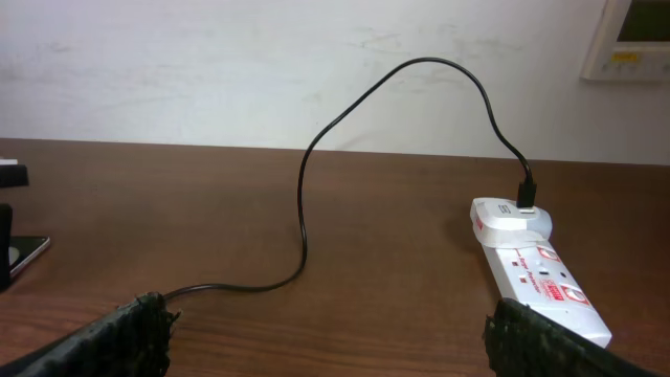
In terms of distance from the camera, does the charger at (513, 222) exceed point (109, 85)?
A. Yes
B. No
B

